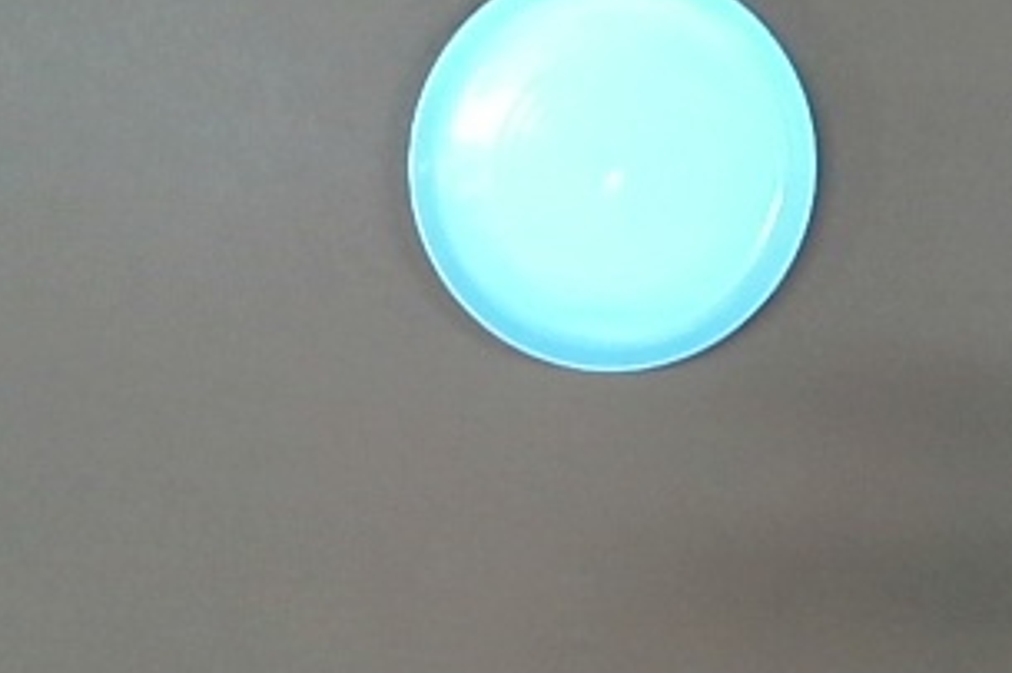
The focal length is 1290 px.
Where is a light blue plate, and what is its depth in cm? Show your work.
Position in the image: (608, 154)
Opposite edges: (409, 165), (814, 165)
Size in pixels = 814 − 409 = 405 px
True size ≈ 18.8 cm
Depth = focal length × true size / size in pixels = 1290 × 18.8 / 405 = 59.9 cm
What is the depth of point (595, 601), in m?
0.640
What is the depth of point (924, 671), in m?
0.641
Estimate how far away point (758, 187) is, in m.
0.602
